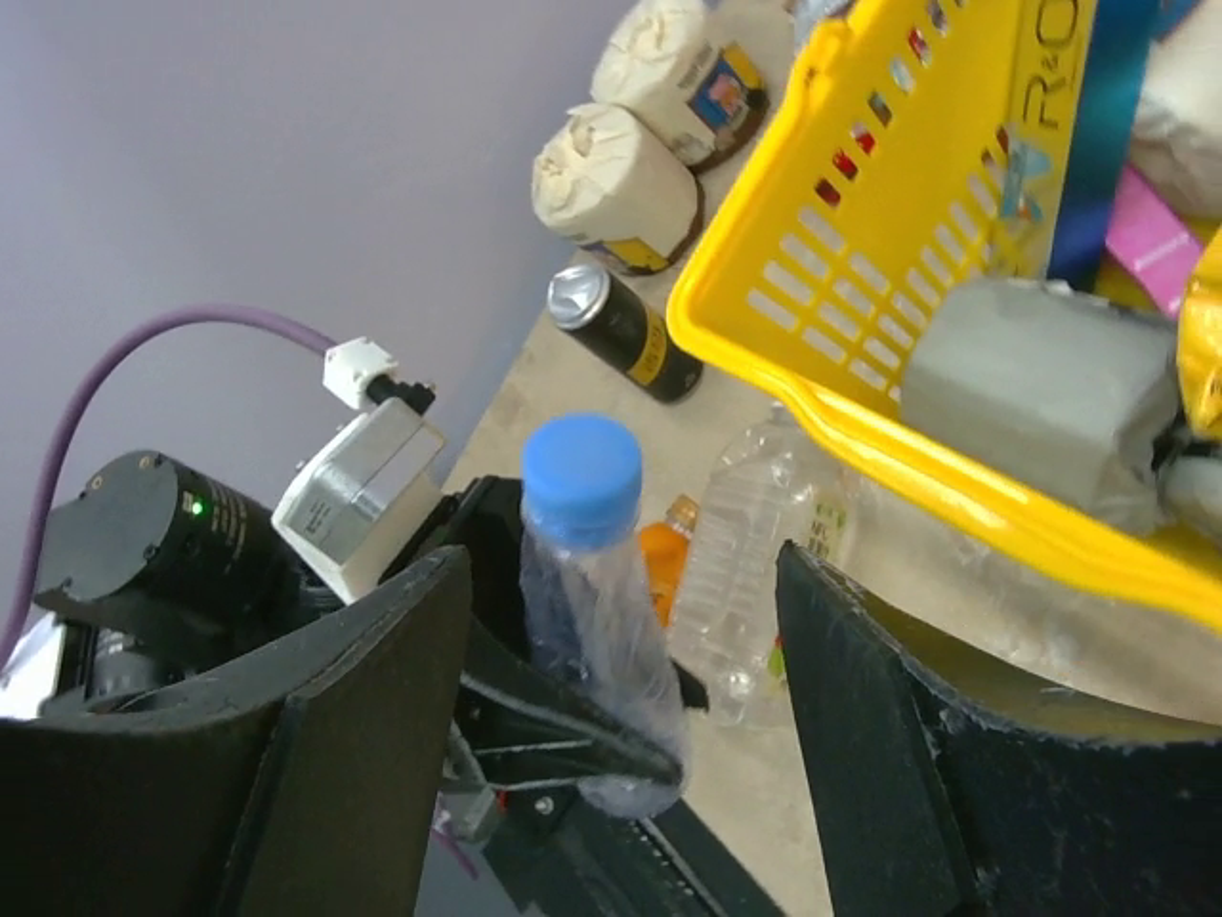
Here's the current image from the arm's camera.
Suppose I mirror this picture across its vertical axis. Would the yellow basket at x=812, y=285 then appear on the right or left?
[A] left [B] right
[A]
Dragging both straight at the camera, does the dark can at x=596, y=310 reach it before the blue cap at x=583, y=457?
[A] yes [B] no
[B]
